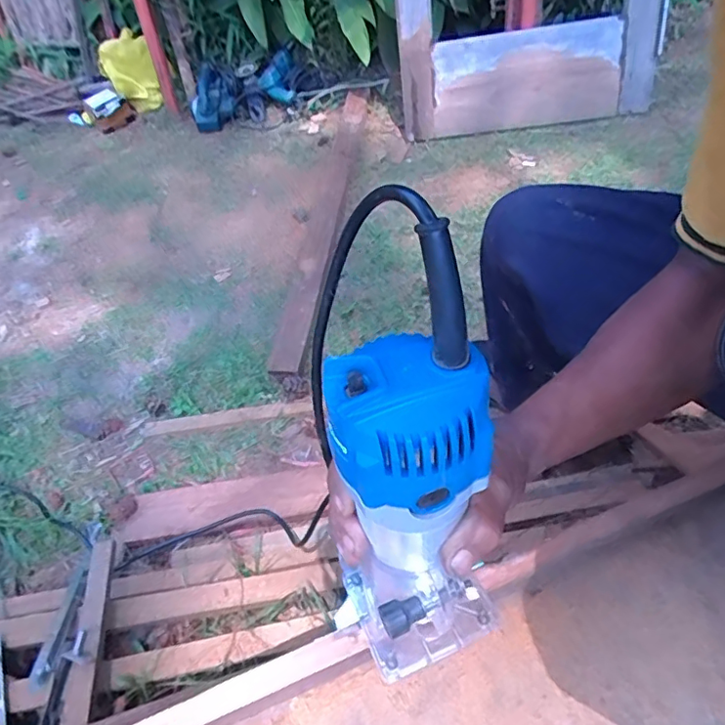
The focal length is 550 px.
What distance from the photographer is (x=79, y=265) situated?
140.5 centimetres

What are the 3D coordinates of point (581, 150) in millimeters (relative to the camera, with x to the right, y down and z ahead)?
(578, -558, 1450)

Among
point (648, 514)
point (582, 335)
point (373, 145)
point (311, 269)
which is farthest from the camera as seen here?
point (373, 145)

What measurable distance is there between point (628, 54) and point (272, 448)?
1.352 metres

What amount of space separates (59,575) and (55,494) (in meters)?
0.153

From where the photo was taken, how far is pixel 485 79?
1.454 metres

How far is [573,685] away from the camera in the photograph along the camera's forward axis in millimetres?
386

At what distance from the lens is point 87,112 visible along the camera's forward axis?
1.869 meters

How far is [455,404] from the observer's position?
0.779 ft

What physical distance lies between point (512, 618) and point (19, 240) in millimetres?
1566

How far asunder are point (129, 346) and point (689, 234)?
1070mm

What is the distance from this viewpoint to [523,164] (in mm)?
1431

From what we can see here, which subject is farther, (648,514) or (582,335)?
(582,335)

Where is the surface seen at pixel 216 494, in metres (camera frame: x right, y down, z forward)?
(-0.236, 0.214, 0.887)

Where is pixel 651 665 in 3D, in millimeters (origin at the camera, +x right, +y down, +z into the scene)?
(205, 215, 390)

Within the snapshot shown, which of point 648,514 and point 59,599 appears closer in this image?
point 648,514

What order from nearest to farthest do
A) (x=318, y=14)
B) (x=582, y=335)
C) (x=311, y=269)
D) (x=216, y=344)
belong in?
(x=582, y=335) < (x=216, y=344) < (x=311, y=269) < (x=318, y=14)

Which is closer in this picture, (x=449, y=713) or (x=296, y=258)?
(x=449, y=713)

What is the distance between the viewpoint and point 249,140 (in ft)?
5.667

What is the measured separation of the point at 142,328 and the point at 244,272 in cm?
26.2

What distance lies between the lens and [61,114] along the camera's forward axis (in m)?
1.924

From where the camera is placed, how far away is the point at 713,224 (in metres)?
0.359

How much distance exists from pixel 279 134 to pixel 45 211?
0.724m
